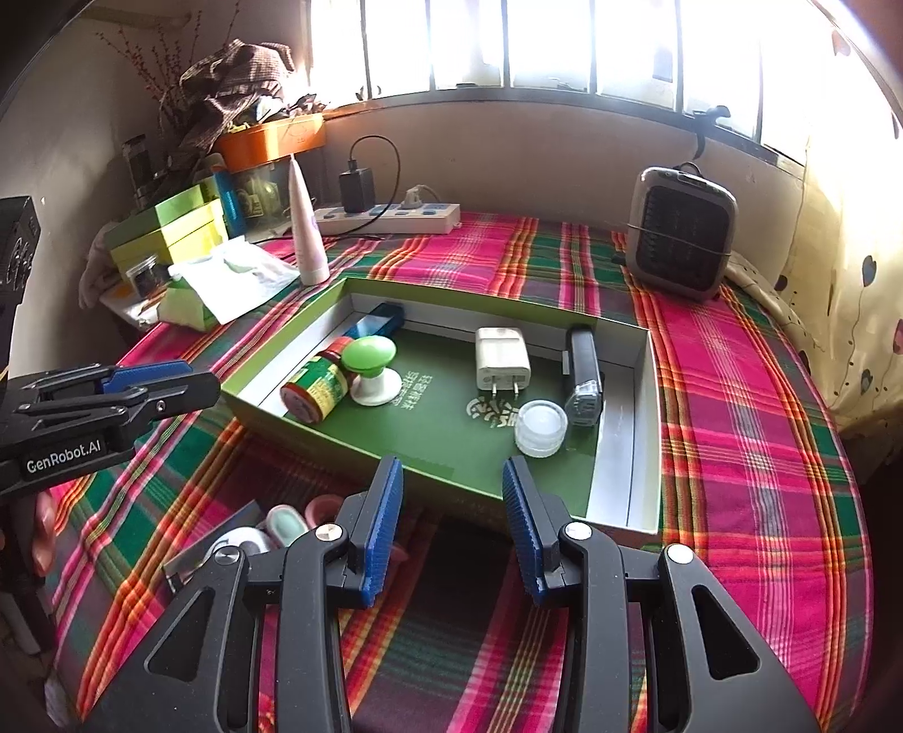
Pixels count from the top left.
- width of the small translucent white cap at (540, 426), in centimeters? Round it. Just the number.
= 3
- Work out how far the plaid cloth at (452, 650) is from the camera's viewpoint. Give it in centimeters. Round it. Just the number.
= 11
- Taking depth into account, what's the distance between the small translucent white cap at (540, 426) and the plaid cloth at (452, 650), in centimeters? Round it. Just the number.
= 12
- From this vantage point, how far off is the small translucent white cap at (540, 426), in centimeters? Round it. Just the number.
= 17
